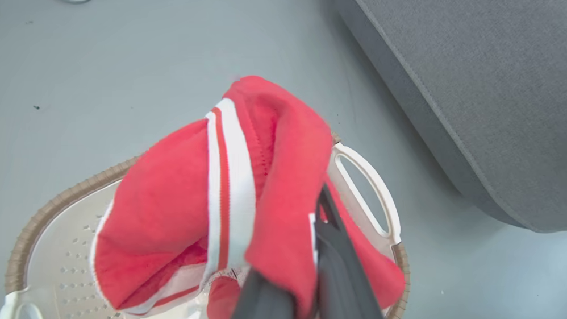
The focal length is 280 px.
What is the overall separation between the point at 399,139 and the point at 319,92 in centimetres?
17.1

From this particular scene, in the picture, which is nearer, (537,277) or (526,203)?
(526,203)

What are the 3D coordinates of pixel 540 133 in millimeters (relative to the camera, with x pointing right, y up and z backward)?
(271, 28, -259)

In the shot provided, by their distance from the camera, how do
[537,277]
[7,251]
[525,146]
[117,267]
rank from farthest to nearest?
[537,277] > [7,251] > [525,146] > [117,267]

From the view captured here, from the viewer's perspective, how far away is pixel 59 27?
469 millimetres

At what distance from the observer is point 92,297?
0.905 feet

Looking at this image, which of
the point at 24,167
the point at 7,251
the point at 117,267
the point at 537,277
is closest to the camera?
the point at 117,267

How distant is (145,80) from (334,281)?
480 mm

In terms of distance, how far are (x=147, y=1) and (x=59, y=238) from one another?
44.9cm

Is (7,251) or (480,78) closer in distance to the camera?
(480,78)

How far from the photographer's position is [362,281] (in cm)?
6.2

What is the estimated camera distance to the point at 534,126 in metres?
0.262

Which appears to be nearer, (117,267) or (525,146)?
(117,267)

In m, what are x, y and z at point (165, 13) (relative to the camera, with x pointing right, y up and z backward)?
(-0.208, 0.257, -0.513)

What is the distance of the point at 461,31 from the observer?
303mm

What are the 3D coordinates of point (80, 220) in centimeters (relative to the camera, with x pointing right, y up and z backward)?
(-17.3, -5.3, -24.8)

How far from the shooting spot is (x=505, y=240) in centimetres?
45.0

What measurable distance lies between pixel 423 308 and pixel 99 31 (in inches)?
26.64

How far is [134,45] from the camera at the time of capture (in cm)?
47.8

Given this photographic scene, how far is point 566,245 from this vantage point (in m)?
0.465

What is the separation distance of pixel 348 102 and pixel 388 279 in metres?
0.429

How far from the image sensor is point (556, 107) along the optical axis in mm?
240

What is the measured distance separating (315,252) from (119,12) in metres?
0.585
